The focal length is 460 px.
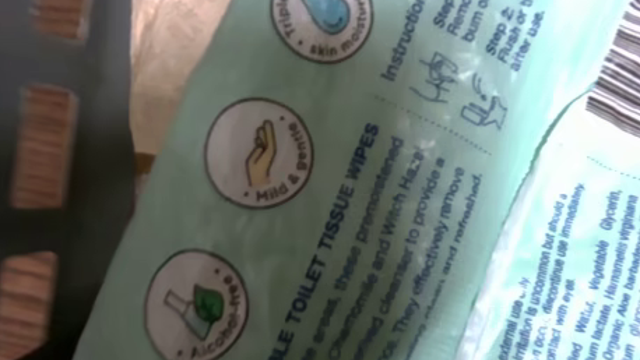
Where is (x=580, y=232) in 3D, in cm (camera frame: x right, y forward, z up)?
(3.7, 6.2, -0.7)

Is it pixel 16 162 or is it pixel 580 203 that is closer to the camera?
pixel 580 203

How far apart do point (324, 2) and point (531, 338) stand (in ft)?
0.168

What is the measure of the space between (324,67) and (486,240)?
0.097 feet

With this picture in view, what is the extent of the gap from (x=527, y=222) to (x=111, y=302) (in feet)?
0.181

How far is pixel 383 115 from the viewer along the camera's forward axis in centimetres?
5.5

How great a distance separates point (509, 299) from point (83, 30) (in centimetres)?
10.0

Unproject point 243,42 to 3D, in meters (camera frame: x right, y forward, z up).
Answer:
(-0.010, 0.057, 0.017)

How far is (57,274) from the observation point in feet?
0.334

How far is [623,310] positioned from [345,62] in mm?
53

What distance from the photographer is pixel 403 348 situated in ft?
0.183

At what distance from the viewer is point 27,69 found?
0.091 metres

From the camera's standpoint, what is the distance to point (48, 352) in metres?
0.074

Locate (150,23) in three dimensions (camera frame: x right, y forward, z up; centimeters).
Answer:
(-2.8, 7.7, 2.6)

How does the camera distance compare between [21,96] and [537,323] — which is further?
[21,96]

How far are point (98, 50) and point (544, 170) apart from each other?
9.4 cm

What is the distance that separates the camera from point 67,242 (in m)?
0.103

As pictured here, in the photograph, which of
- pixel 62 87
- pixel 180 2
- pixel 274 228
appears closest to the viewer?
pixel 274 228

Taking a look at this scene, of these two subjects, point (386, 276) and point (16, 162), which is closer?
point (386, 276)

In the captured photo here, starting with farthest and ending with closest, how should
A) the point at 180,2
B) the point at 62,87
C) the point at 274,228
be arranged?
the point at 62,87
the point at 180,2
the point at 274,228

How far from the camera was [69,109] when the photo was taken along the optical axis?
0.101m

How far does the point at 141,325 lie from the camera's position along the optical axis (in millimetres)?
58

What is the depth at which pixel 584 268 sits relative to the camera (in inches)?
2.46
